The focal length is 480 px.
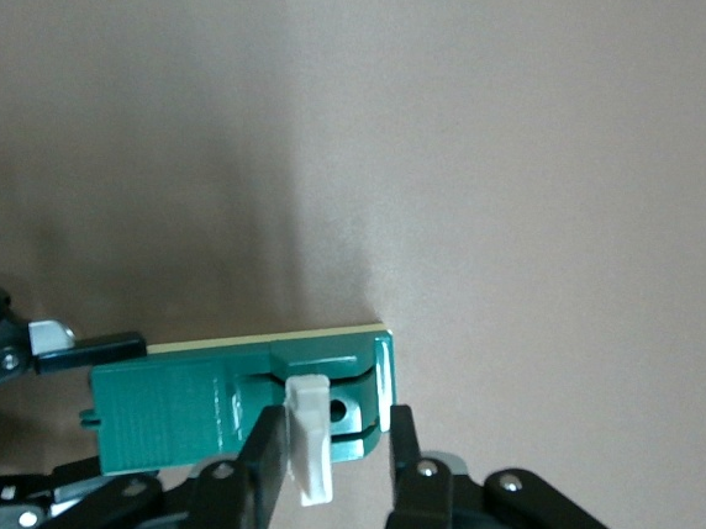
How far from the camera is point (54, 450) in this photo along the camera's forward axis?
0.684 ft

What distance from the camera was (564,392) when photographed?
24.4cm

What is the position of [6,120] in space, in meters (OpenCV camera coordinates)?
(-0.142, -0.059, 0.199)

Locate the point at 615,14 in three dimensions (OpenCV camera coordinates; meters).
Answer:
(0.132, -0.126, 0.235)

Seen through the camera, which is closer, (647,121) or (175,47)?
(175,47)

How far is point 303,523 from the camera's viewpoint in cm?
22.9

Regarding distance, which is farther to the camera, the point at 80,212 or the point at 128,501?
the point at 80,212

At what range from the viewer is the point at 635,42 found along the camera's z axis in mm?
237

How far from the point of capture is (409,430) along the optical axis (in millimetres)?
140

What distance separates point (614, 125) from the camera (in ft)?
0.78

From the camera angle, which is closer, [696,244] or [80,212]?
[80,212]

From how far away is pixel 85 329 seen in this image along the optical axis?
0.21 meters

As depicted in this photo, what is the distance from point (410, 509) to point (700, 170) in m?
0.25

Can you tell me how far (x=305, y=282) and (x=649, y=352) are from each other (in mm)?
188

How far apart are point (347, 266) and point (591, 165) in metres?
0.14

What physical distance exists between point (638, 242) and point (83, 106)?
272mm

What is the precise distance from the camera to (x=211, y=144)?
21.1 cm

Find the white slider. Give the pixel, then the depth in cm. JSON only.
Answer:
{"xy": [309, 442], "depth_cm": 15.8}
